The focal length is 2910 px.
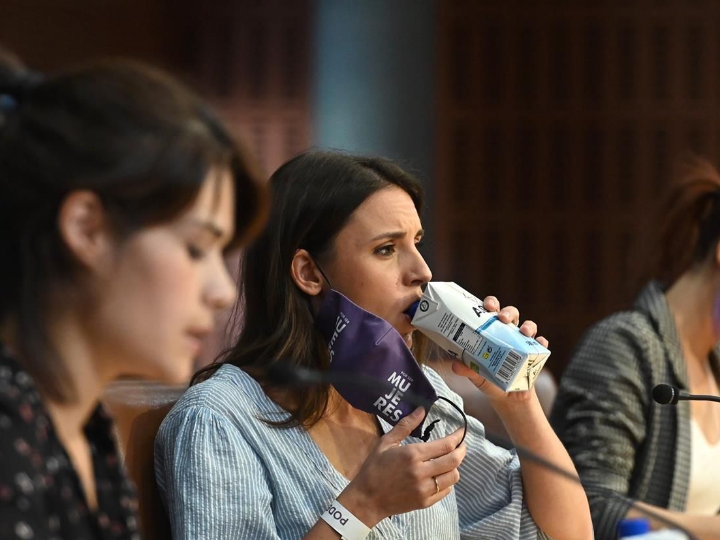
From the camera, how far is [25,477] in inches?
108

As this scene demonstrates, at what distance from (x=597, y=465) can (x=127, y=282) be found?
3.75 meters

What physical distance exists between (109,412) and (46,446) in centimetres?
41

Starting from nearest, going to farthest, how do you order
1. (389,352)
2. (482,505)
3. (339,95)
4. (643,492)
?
(389,352), (482,505), (643,492), (339,95)

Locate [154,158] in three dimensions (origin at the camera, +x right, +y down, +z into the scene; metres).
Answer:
(-0.21, -0.11, 2.92)

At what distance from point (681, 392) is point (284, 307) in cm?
188

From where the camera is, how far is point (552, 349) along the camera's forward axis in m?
14.4

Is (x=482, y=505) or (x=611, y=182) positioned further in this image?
(x=611, y=182)

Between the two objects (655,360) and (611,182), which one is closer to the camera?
(655,360)

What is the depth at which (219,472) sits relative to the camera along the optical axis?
443 centimetres

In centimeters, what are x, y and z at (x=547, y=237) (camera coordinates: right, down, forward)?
(92, -16, 1428)

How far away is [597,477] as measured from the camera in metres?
6.54

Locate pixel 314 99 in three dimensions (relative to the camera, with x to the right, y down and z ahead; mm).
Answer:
(-211, -797, 13615)

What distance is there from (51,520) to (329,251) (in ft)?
6.89

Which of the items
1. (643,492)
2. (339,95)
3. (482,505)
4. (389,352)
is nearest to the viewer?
(389,352)

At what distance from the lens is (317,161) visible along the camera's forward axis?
5.05 m

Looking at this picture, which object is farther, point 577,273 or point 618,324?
point 577,273

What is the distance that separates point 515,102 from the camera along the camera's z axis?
1435 centimetres

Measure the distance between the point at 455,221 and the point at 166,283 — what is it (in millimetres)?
11386

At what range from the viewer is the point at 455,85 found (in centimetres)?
1435

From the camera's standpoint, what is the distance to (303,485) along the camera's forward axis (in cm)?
466

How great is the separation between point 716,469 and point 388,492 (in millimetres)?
2896

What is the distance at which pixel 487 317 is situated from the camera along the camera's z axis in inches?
184
